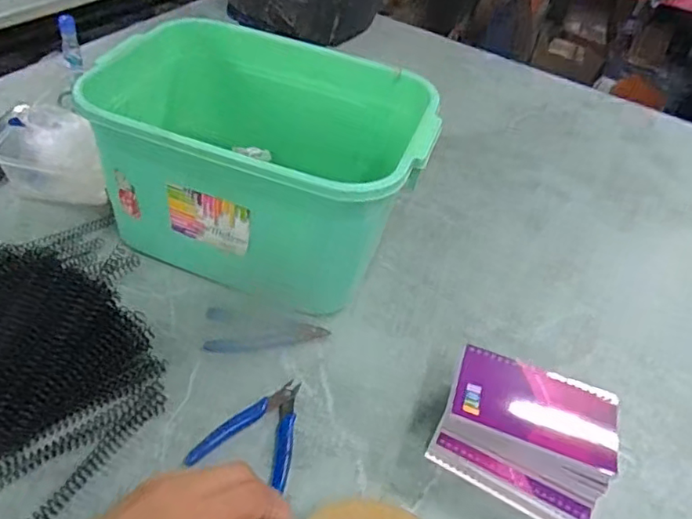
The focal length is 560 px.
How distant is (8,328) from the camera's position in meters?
0.44

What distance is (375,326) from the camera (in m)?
0.61

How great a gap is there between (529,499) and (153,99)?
575mm

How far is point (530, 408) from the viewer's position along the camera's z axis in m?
0.49

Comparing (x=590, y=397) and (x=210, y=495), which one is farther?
(x=590, y=397)

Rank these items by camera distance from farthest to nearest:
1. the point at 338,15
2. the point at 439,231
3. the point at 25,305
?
the point at 338,15
the point at 439,231
the point at 25,305

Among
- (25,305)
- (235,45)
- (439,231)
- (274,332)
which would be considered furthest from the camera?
(439,231)

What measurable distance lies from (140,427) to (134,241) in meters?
0.23

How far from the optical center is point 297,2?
3.441ft

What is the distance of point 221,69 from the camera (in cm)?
69.3

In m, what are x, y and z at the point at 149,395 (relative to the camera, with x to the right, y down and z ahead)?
(-0.184, 0.126, 0.503)

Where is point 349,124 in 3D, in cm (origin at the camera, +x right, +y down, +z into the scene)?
(0.1, -16.0, 67.8)

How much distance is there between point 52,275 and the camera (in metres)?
0.50

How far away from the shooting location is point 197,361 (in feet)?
1.78

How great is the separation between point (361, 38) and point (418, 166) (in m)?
0.74

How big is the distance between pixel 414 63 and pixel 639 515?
0.83 metres

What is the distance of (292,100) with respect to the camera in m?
0.69

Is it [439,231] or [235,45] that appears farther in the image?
[439,231]

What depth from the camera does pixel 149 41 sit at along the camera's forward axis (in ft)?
2.02

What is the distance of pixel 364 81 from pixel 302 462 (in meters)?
0.41

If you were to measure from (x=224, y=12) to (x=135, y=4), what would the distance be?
577 millimetres

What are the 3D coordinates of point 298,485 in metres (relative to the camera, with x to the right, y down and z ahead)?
(-0.042, 0.189, 0.465)

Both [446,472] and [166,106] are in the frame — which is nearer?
[446,472]
